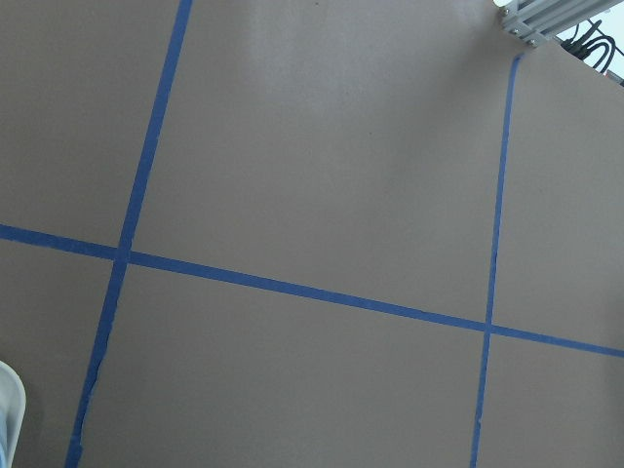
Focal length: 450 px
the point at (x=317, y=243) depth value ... 0.431 metres.
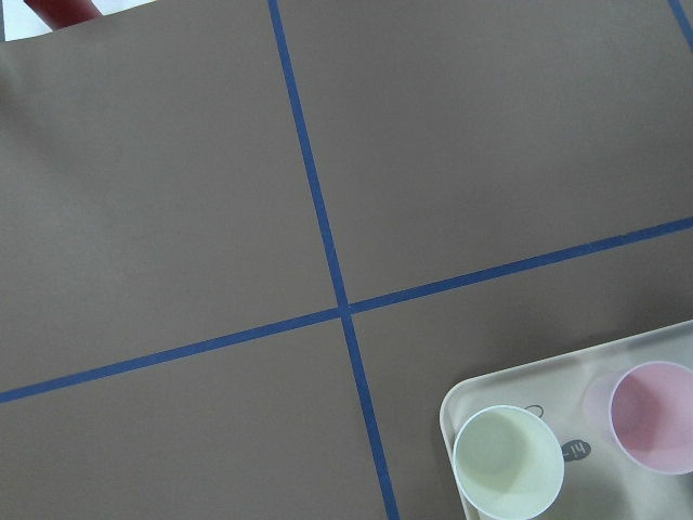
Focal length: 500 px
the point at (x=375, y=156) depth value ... 0.501 metres.
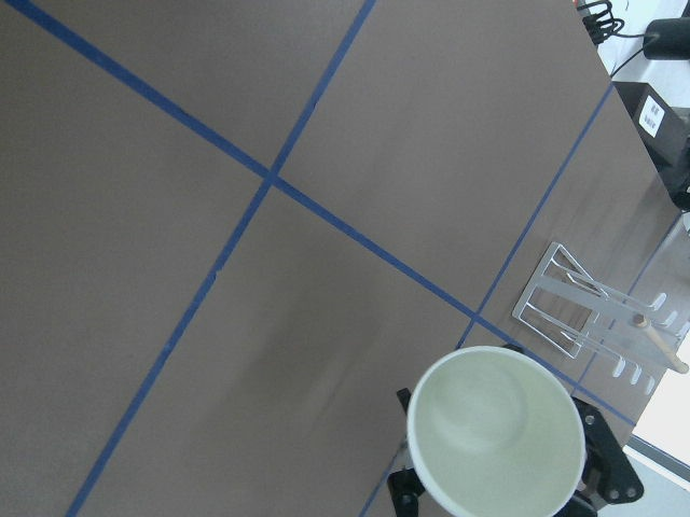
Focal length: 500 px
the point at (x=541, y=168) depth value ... 0.701 metres.
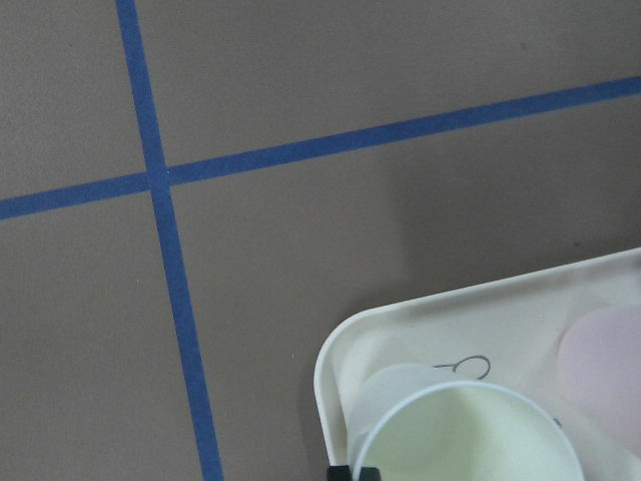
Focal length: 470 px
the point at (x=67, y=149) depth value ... 0.238 metres.
